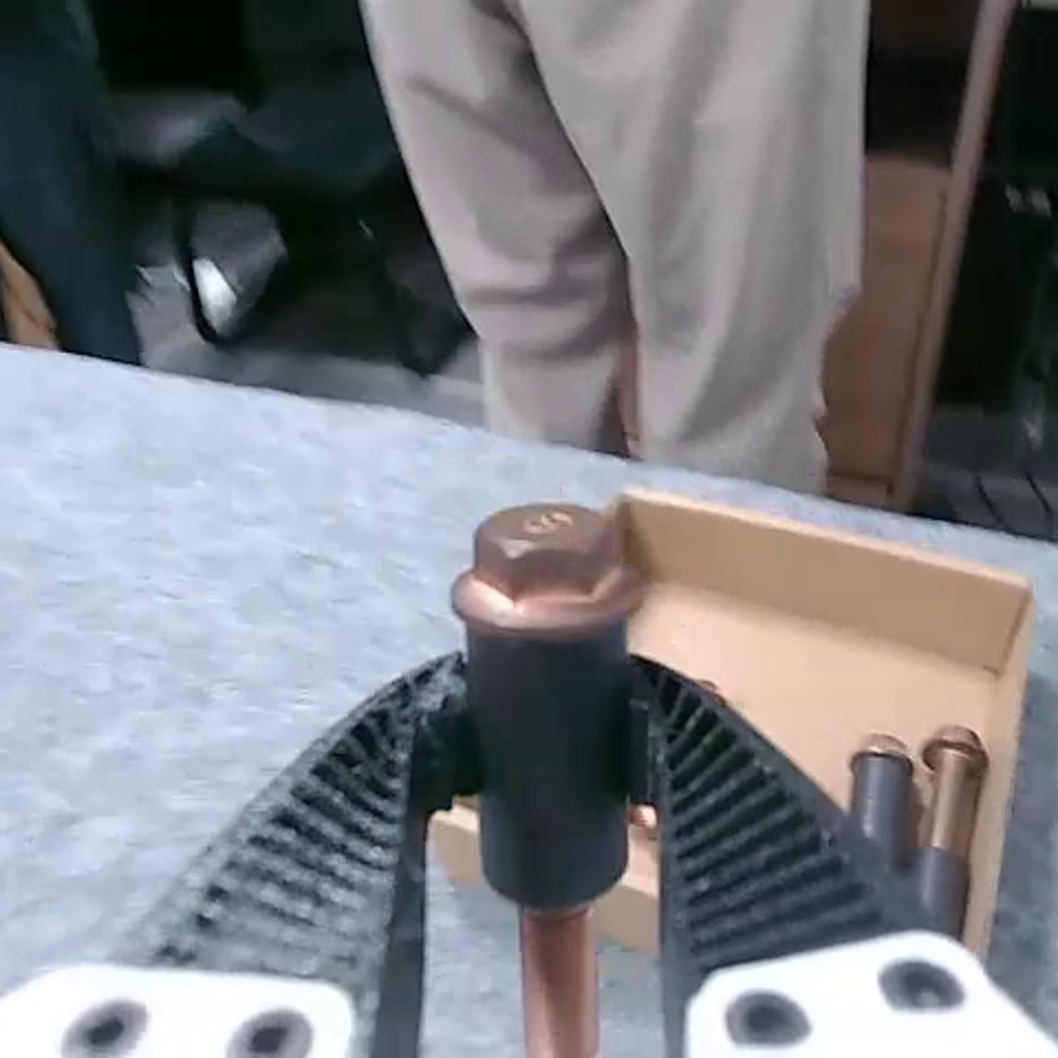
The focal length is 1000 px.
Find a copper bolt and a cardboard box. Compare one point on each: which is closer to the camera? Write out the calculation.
Copper bolt: pixel (558, 1026), depth ≈ 14.7 cm
Cardboard box: pixel (838, 638), depth ≈ 36.5 cm
Depths: 14.7 < 36.5
Closer: copper bolt
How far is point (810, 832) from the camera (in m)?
0.10
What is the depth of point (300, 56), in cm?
147.7
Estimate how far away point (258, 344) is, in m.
1.62
